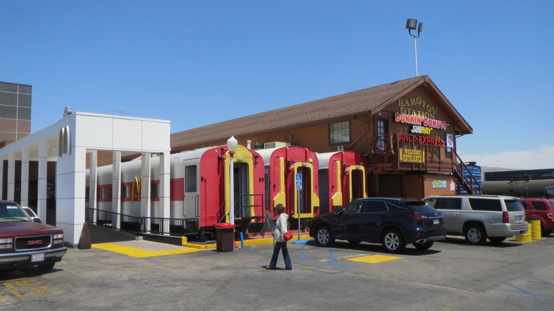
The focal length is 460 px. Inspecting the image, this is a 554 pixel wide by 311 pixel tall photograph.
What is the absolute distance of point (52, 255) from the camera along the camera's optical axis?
406 inches

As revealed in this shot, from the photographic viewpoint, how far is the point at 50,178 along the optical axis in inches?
1166

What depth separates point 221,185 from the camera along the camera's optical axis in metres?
17.1

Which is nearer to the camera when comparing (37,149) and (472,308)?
(472,308)

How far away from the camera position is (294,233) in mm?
19000

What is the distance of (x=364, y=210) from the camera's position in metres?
15.0

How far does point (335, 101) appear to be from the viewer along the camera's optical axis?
28.5 m

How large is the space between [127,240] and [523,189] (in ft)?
86.4

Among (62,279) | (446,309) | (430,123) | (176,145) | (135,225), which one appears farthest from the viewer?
(176,145)

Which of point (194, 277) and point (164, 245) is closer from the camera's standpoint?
point (194, 277)

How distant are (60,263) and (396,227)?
31.1 feet

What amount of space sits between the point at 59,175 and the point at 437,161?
18.5 metres

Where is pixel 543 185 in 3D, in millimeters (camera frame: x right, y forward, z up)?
(17355, 30031, -1973)

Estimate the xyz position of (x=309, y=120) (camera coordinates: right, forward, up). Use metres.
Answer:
(1.79, 25.22, 1.89)

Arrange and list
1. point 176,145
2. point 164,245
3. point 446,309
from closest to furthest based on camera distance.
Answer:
point 446,309, point 164,245, point 176,145

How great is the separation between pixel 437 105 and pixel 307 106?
8.17m

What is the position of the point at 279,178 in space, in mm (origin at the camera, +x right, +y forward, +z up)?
(103, 19516, -962)

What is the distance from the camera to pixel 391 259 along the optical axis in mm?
12914

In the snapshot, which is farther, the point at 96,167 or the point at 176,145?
the point at 176,145

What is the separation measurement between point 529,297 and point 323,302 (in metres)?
4.00

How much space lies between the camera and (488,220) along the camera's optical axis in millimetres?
16328

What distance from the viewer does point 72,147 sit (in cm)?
1538

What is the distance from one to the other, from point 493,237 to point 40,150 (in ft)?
58.7
